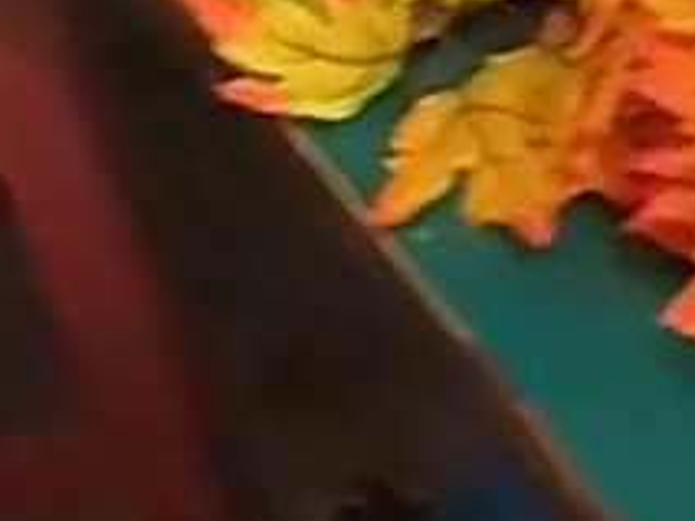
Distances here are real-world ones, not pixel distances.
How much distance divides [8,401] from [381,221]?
2.915ft

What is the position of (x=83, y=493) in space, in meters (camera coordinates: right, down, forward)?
(-0.206, 0.182, 1.634)

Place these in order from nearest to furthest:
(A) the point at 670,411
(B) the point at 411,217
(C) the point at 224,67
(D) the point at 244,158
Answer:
(A) the point at 670,411 → (B) the point at 411,217 → (C) the point at 224,67 → (D) the point at 244,158

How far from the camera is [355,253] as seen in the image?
4.790ft

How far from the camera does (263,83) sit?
824mm

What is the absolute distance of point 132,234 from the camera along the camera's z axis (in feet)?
4.81

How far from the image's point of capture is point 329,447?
1.58m

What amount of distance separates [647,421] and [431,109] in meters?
0.17

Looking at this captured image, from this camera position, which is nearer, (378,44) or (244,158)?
(378,44)

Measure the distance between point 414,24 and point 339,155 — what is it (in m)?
0.07

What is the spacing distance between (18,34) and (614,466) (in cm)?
72.8

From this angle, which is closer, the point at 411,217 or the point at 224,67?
the point at 411,217

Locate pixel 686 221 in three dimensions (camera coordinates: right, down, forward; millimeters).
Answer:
(116, -13, 700)

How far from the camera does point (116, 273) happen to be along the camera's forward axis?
1.50 metres

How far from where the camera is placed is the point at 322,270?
1478 mm

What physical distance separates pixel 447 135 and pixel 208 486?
88.2 cm

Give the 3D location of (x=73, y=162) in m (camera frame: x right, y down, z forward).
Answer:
(-0.183, -0.066, 1.389)

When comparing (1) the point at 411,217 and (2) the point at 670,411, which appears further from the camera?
(1) the point at 411,217

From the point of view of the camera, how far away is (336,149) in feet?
2.63

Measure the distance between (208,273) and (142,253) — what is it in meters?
0.05

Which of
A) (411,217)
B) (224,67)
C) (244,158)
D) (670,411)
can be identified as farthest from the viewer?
(244,158)

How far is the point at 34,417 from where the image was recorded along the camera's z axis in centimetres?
161.2

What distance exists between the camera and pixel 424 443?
5.115 ft
